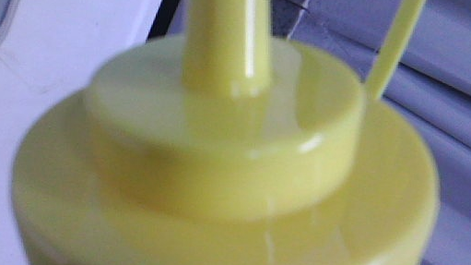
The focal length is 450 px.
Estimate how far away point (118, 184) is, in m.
0.06
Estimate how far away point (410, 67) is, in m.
0.87
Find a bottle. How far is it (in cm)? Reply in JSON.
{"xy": [225, 208], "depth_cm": 5.9}
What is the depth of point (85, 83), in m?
0.30
